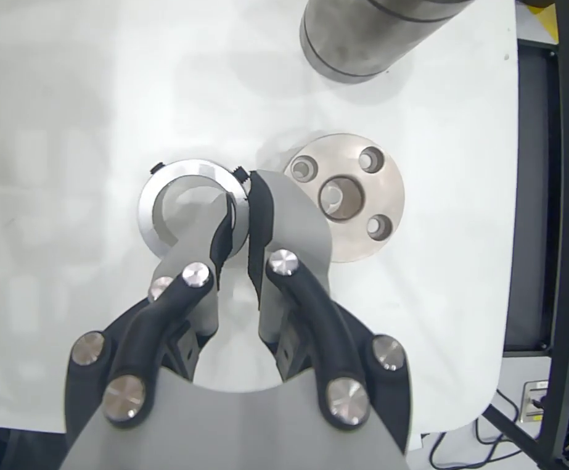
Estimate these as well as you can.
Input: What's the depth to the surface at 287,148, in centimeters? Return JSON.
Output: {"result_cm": 14.6}
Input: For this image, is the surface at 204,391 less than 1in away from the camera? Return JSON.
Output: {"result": false}
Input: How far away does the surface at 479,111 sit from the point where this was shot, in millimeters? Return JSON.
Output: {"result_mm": 158}
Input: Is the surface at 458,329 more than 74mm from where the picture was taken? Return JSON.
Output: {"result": true}
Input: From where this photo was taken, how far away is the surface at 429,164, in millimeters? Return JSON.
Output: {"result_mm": 158}
